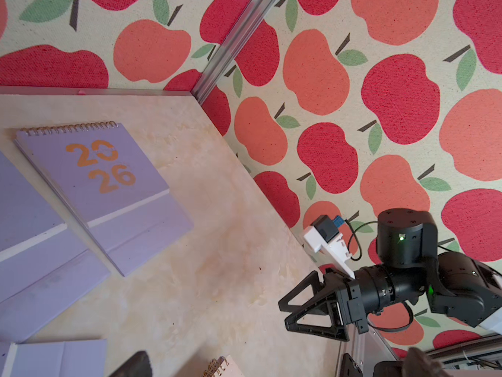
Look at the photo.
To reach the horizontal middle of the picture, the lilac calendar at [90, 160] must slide right.
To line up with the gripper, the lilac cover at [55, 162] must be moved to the right in this image.
